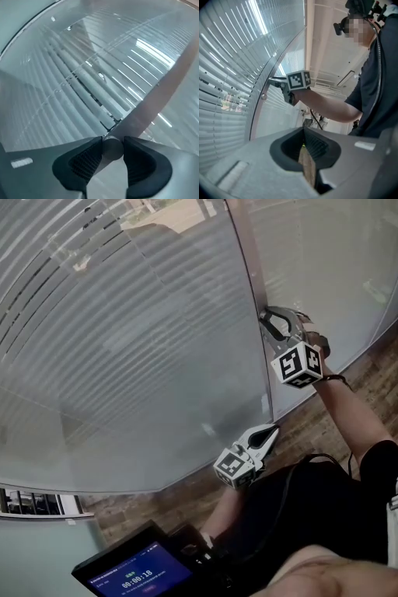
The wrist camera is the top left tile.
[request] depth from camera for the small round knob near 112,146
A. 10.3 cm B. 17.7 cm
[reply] A
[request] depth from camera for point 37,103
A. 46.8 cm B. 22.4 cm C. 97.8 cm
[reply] B
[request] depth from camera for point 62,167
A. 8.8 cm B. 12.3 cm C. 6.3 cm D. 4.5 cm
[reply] D
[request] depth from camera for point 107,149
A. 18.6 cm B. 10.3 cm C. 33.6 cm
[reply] B
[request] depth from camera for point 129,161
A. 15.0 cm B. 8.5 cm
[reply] B
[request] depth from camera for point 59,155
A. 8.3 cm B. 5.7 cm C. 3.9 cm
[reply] B
